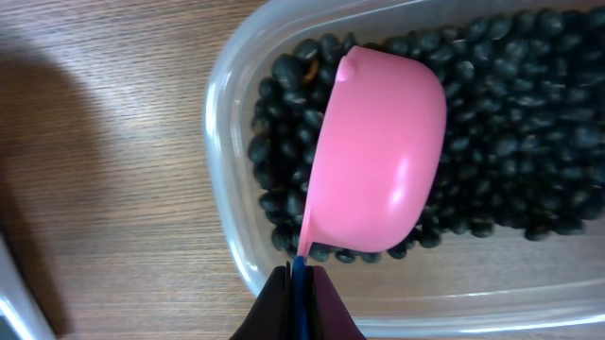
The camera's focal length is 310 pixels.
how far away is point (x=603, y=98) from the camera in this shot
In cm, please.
Depth: 11.3 centimeters.
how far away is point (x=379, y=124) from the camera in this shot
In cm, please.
Depth: 9.7 centimeters.
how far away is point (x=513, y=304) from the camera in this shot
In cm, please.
Depth: 18.5 centimeters.
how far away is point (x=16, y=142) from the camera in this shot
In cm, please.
Depth: 18.0 centimeters.
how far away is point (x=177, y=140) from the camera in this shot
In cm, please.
Depth: 17.2 centimeters.
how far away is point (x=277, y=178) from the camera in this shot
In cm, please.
Depth: 13.4 centimeters.
